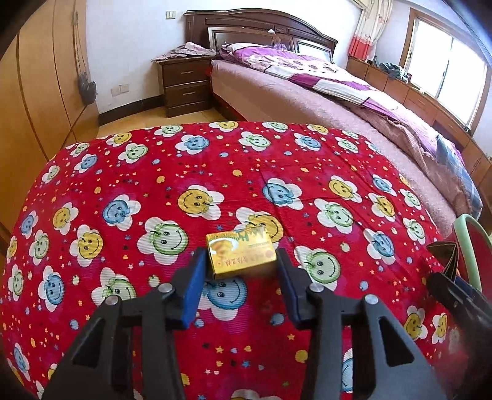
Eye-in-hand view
the small gold box seen at (240,254) is the destination; in depth from the camera, the red smiley cloth seen at (184,172) goes closer
For the small gold box seen at (240,254) versus the red smiley cloth seen at (184,172) in the camera frame, the vertical direction is down.
